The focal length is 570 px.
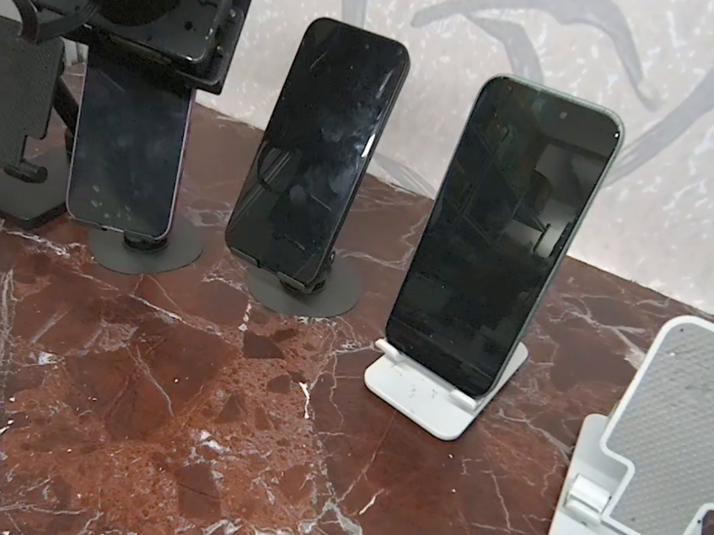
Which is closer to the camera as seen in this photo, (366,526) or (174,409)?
(366,526)

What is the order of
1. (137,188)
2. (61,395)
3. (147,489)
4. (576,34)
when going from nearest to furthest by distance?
(147,489) < (61,395) < (137,188) < (576,34)

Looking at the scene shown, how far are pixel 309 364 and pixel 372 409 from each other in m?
0.049

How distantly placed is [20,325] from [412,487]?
25.2 centimetres

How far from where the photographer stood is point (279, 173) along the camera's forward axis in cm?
37.2

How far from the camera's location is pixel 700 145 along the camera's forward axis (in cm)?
49.1

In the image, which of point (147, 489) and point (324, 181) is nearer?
point (147, 489)

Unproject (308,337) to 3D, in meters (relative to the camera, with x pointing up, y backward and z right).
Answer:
(-0.044, -0.373, -0.034)

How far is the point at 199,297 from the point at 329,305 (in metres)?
0.091

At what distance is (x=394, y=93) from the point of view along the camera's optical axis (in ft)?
1.172

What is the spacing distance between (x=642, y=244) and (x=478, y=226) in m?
0.290

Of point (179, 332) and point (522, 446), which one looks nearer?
point (522, 446)

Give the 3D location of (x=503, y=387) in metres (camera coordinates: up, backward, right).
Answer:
(-0.074, -0.369, 0.092)

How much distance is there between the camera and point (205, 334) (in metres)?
0.356

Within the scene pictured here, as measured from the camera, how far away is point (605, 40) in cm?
49.7

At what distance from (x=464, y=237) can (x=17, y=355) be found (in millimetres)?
262

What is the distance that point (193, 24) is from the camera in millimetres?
314

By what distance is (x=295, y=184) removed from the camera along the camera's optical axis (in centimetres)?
36.8

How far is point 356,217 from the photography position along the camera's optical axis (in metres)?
0.512

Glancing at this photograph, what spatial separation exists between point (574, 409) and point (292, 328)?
0.609 feet

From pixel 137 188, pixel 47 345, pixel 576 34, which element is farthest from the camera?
pixel 576 34

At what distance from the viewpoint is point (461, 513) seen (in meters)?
0.287

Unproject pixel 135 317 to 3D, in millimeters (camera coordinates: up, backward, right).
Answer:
(-31, -358, -146)
